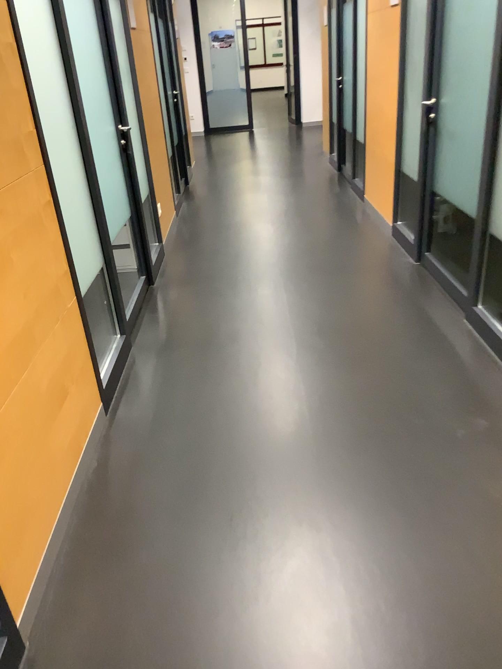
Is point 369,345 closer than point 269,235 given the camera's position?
Yes

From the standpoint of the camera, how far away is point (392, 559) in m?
1.64

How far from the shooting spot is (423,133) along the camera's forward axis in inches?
133

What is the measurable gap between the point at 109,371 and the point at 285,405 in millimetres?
865

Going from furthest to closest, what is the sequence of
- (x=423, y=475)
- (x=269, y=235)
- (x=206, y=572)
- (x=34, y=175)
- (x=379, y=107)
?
(x=269, y=235) > (x=379, y=107) > (x=423, y=475) > (x=34, y=175) > (x=206, y=572)

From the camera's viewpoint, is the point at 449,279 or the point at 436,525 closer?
the point at 436,525

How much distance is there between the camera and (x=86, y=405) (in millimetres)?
2178

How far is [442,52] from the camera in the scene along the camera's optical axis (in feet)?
10.4

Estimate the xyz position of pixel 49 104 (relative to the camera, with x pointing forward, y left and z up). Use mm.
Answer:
(2088, 753, 838)

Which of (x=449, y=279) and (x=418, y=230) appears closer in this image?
(x=449, y=279)

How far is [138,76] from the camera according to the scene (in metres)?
3.88

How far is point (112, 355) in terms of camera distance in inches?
109

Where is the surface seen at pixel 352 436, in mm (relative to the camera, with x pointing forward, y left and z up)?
(2172, -403, -427)

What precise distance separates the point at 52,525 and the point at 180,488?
44 cm

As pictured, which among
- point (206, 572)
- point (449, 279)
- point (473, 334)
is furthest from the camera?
point (449, 279)

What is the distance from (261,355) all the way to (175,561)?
1.27 meters

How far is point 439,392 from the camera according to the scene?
238 cm

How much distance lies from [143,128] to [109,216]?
1026 mm

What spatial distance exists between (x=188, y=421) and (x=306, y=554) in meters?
0.85

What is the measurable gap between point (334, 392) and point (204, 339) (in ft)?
2.82

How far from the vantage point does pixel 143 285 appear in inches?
146

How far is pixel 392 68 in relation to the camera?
3.94 meters

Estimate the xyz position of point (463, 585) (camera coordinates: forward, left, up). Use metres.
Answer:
(1.54, -0.59, -0.72)
